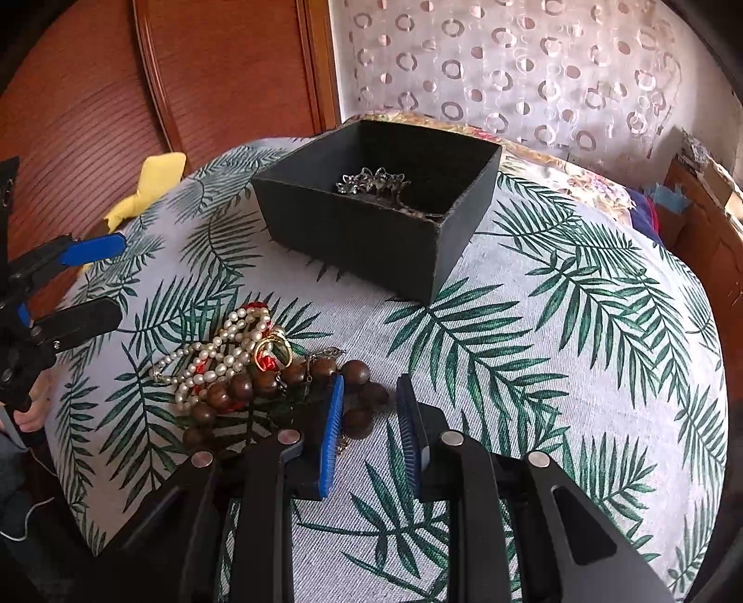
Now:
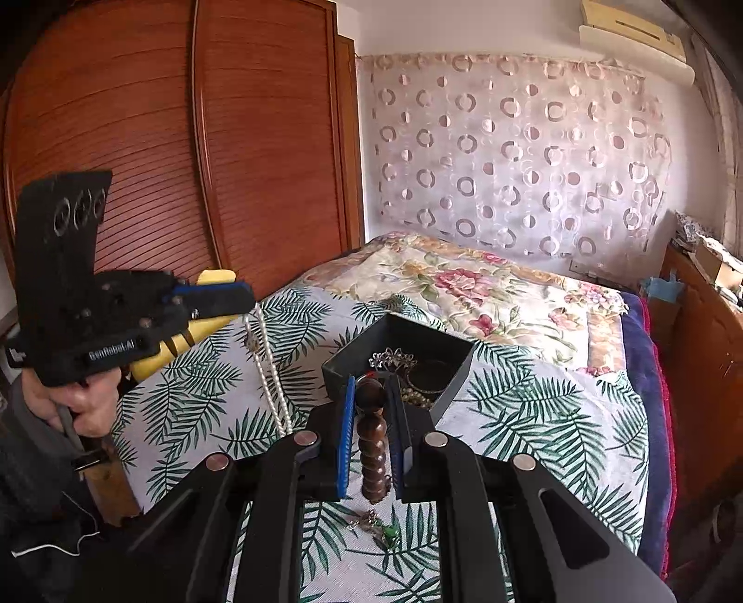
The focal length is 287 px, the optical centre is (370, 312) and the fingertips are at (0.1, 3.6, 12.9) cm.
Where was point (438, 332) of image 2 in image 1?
[440, 132]
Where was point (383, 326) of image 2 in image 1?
[353, 133]
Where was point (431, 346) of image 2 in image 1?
[430, 161]
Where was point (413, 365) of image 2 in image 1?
[405, 186]
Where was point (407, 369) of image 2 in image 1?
[396, 191]
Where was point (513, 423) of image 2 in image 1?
[572, 273]
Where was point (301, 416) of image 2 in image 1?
[230, 274]
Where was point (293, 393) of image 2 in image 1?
[224, 245]
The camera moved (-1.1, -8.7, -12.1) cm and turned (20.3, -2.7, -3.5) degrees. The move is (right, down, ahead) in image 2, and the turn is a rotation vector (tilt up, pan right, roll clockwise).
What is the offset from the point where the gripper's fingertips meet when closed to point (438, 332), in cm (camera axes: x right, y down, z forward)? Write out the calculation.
Same point in image 1: (440, 132)
Lens distortion: too large to triangulate
Depth by eye ≈ 33.9 cm
Right of the camera ≈ 8.2 cm
Down from the camera ≈ 2.4 cm
From the fingertips = (right, down, depth) - fingertips = (8.2, 2.4, 33.9) - (0.1, 3.6, 12.9) = (8.1, -1.2, 21.0) cm
Would the fingertips close on that exact spot? no
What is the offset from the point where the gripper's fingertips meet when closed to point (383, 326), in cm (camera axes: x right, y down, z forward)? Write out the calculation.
Same point in image 1: (353, 133)
Lens distortion: too large to triangulate
Depth by eye ≈ 37.6 cm
Right of the camera = (x - centre x) · depth / focal length = (383 - 370) · 37.6 / 287 = 1.7 cm
Down from the camera = (y - centre y) · depth / focal length = (326 - 312) · 37.6 / 287 = 1.8 cm
From the fingertips = (right, down, depth) - fingertips = (1.7, 1.8, 37.6) - (0.1, 3.6, 12.9) = (1.6, -1.8, 24.7) cm
Would the fingertips close on that exact spot? no
